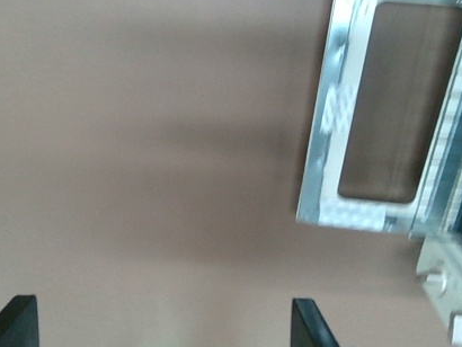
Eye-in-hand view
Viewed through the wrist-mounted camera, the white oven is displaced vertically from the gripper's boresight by 1.4 cm up.
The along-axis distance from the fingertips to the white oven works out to 32.1 cm.
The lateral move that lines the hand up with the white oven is 26.1 cm right.
